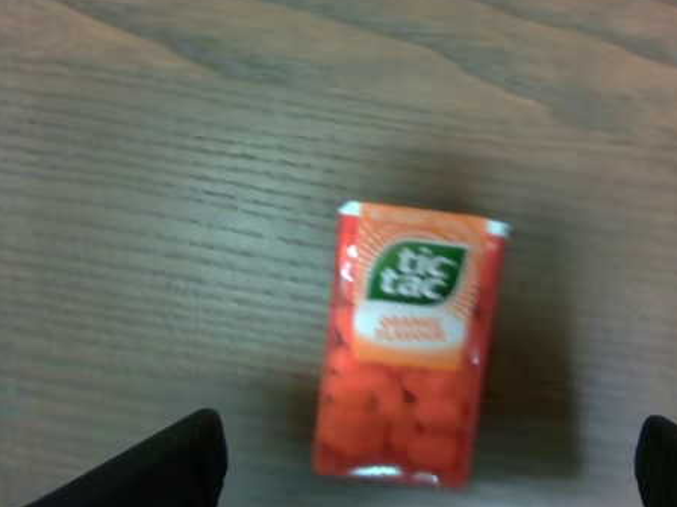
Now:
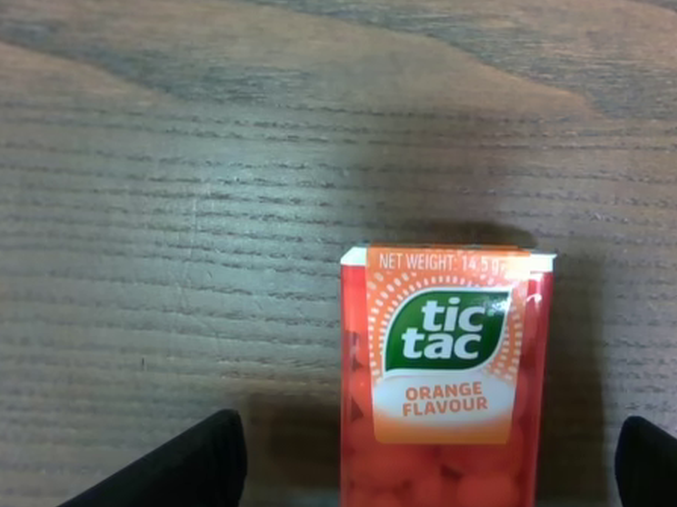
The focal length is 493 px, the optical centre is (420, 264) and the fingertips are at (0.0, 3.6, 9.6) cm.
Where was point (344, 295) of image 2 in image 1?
[339, 238]
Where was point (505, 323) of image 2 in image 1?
[463, 272]
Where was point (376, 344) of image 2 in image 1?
[360, 278]
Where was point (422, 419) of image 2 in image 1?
[391, 342]
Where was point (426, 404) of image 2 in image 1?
[395, 331]
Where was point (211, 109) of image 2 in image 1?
[248, 86]
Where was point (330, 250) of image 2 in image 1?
[331, 208]
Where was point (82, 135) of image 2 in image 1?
[142, 97]
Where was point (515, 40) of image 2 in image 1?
[496, 57]
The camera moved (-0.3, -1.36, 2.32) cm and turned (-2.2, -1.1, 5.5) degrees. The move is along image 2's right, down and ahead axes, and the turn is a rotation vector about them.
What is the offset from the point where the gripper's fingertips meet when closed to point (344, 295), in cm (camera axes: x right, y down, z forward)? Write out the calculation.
In image 1: (339, 238)
Lens distortion: small
Corrected for the turn = (339, 238) rotated by (2.2, 1.1, -5.5) degrees = (345, 227)
Shift in y = 227 - 295 = -68 px
Pixels from centre = 227 - 264 = -37 px
Depth = (focal length * move down - pixels from centre * move ahead) / shift = (493 * (-1.36) - (-37) * 2.32) / (-68) = (-670.48 - (-85.84)) / (-68) = -584.64 / (-68) = 8.6 cm
Right of the camera = (x - centre x) * depth / focal length = (344 - 420) * 8.6 / 493 = -1.3 cm
Down from the camera = (y - centre y) * depth / focal length = (295 - 264) * 8.6 / 493 = 0.5 cm
Offset = (right, down, depth) - fingertips = (-1.3, 0.5, 8.6) - (0.0, 3.6, 9.6) = (-1.3, -3.1, -1.0) cm
Is that point where the fingertips would close? no
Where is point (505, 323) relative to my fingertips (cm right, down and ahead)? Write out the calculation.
In image 1: (463, 272)
Lens distortion: small
Corrected for the turn = (463, 272) rotated by (2.2, 1.1, -5.5) degrees = (472, 248)
Shift in y = 248 - 323 = -75 px
Pixels from centre = 248 - 264 = -16 px
Depth = (focal length * move down - pixels from centre * move ahead) / shift = (493 * (-1.36) - (-16) * 2.32) / (-75) = (-670.48 - (-37.12)) / (-75) = -633.36 / (-75) = 8.4 cm
Right of the camera = (x - centre x) * depth / focal length = (505 - 420) * 8.4 / 493 = 1.4 cm
Down from the camera = (y - centre y) * depth / focal length = (323 - 264) * 8.4 / 493 = 1.0 cm
Offset = (right, down, depth) - fingertips = (1.4, 1.0, 8.4) - (0.0, 3.6, 9.6) = (1.4, -2.6, -1.2) cm
Is that point where the fingertips would close? no
